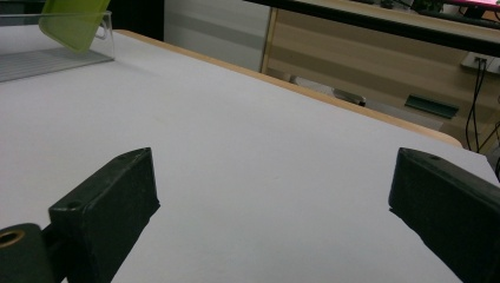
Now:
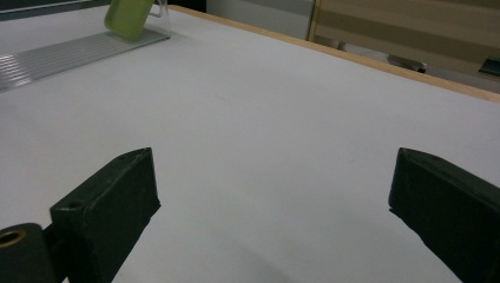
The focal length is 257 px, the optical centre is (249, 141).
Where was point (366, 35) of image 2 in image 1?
[312, 70]
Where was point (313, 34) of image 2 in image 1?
[265, 67]
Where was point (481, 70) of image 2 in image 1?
[406, 104]
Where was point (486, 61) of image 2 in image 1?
[409, 97]
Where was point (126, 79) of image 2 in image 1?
[60, 97]
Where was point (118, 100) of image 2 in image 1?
[47, 117]
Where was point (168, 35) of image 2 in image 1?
[112, 57]
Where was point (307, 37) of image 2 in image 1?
[260, 69]
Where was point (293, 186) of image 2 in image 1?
[219, 200]
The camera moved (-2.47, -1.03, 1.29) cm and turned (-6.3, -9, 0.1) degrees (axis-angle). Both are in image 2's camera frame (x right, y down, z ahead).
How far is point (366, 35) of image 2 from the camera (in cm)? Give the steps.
Match in image 1: (312, 70)
Lens distortion: small
Without the rotation = (312, 70) rotated by (6.3, 9, -0.1) degrees = (360, 33)
Parallax in x = 360 - 366 = -6 px, too small to triangulate
Depth: about 131.0 cm
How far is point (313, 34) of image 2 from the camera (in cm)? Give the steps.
Match in image 1: (265, 67)
Lens distortion: small
Without the rotation = (265, 67) rotated by (6.3, 9, -0.1) degrees = (308, 33)
Parallax in x = 308 - 313 = -5 px, too small to triangulate
Depth: about 145.0 cm
